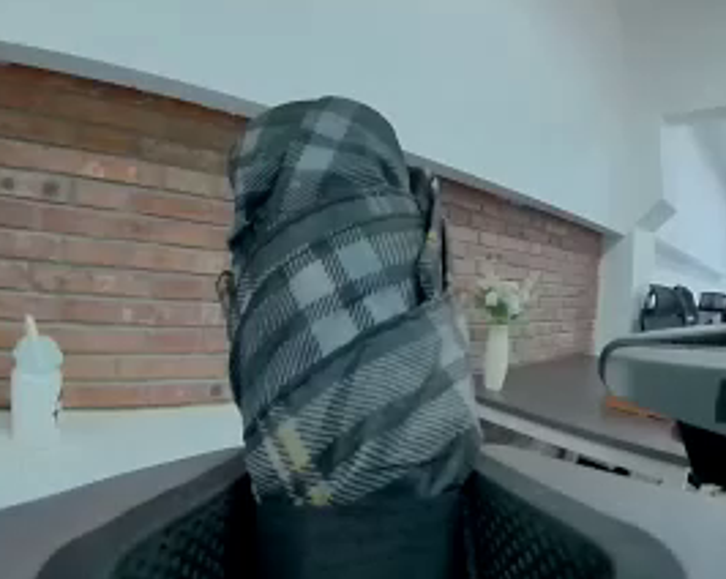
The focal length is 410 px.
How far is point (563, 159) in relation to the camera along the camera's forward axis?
1667 millimetres

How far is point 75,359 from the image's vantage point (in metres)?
0.775

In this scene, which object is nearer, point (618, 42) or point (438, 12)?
point (438, 12)

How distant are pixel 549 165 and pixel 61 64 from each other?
168.0 centimetres

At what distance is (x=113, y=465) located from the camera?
621 mm

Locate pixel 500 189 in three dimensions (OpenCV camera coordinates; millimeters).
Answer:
(507, -361, 1440)

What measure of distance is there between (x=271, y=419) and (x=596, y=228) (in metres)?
2.405

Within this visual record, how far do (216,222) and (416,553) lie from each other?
0.949 meters

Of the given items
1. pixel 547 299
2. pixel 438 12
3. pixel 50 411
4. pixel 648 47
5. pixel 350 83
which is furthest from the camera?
pixel 648 47

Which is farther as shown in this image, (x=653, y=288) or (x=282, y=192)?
(x=653, y=288)

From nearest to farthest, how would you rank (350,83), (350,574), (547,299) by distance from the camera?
(350,574) < (350,83) < (547,299)

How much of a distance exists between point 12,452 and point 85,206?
0.503m

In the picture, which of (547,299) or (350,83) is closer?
(350,83)

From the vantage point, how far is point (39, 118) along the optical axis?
26.73 inches

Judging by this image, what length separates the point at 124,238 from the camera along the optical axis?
81.7cm

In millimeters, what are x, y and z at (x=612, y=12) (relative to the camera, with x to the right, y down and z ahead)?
(1692, -1823, 2163)

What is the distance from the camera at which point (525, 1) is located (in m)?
1.459

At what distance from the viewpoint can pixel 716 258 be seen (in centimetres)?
414.7

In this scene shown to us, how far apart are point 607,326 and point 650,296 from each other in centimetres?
36.1

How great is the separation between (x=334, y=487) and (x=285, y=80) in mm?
940

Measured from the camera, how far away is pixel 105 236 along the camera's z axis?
792 mm

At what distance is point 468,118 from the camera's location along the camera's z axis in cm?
124.9

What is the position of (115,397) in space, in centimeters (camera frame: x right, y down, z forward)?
(-54.7, 24.9, 83.0)
